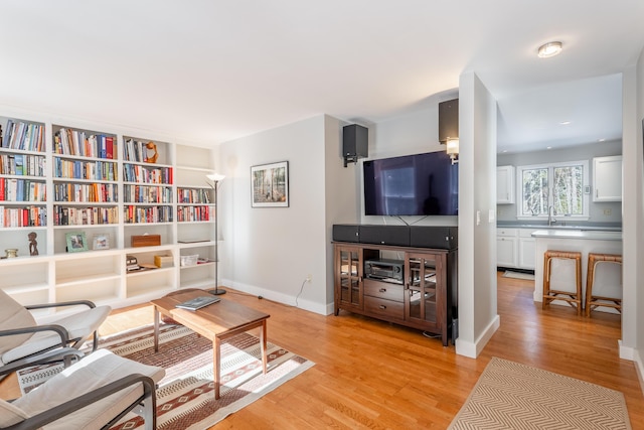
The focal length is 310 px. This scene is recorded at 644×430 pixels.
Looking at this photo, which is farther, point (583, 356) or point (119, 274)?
point (119, 274)

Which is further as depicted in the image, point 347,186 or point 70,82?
point 347,186

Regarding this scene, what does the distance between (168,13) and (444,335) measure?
10.4ft

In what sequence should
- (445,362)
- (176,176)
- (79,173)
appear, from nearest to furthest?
(445,362), (79,173), (176,176)

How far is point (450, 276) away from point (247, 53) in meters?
2.52

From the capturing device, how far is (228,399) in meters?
2.05

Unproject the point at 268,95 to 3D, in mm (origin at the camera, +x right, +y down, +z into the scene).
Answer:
(-531, -1181, 3047)

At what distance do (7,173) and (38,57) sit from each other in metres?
1.81

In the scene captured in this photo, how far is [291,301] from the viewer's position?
404 cm

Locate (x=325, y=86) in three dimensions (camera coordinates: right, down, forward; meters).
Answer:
(0.03, -1.19, 2.84)

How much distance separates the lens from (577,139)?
201 inches

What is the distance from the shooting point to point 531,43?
2.13 meters

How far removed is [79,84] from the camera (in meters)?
2.75

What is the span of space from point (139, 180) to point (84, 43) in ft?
8.20

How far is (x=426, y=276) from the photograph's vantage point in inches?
115

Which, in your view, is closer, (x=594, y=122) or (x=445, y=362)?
(x=445, y=362)

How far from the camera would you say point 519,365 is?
2479 mm

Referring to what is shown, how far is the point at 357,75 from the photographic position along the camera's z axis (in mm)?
2631

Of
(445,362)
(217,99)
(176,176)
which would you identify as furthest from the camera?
(176,176)

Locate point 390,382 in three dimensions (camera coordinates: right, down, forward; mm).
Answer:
(500, 1212, 2240)

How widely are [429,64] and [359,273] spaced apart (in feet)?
6.96

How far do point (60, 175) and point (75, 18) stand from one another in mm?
2551

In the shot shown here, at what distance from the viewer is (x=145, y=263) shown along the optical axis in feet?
14.6
